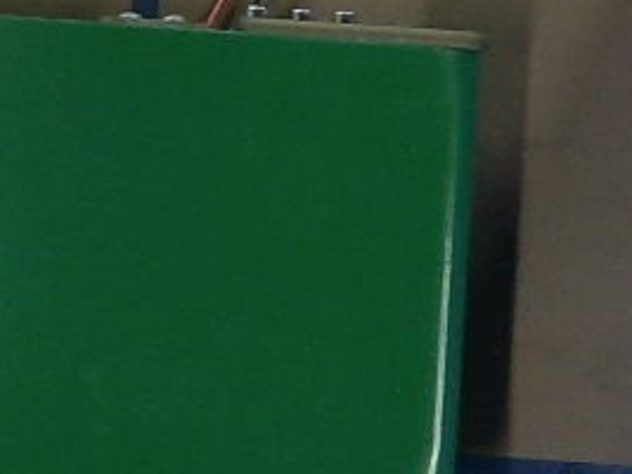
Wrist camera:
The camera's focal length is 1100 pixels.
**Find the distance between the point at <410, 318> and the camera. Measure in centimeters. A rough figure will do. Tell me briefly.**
The range from the camera to the point at <410, 318> is 36 cm.

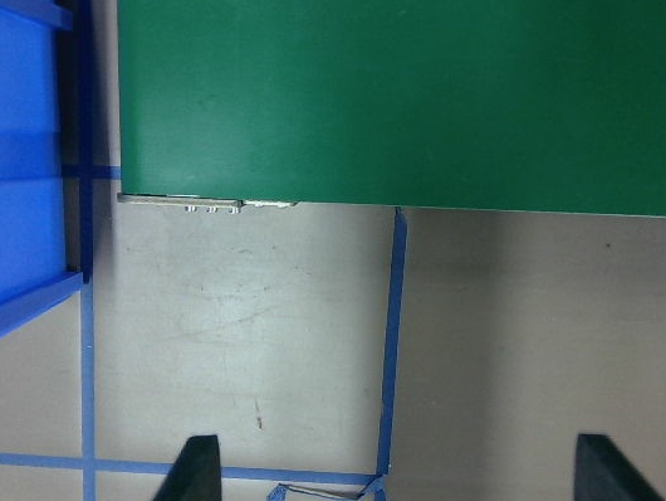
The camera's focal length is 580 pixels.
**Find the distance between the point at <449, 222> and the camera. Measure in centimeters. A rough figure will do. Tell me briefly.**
The range from the camera to the point at <449, 222> is 44 cm.

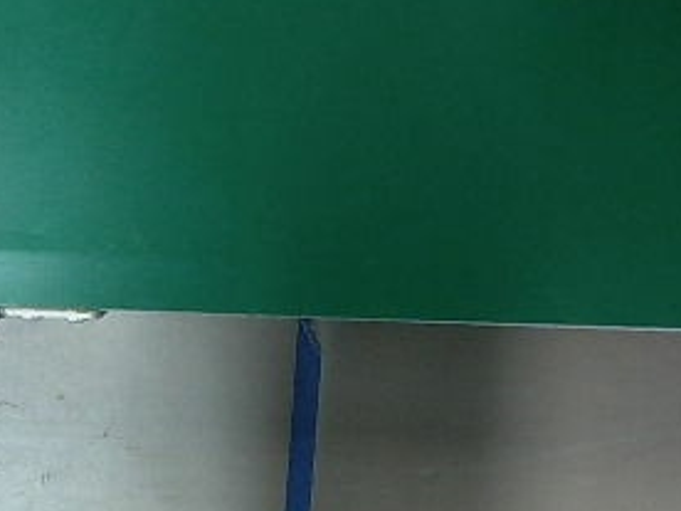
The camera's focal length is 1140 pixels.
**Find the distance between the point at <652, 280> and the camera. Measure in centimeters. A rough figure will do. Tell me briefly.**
The range from the camera to the point at <652, 280> is 39 cm.

